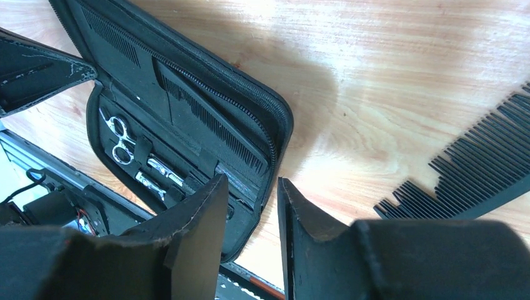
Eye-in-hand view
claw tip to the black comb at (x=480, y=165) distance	113 millimetres
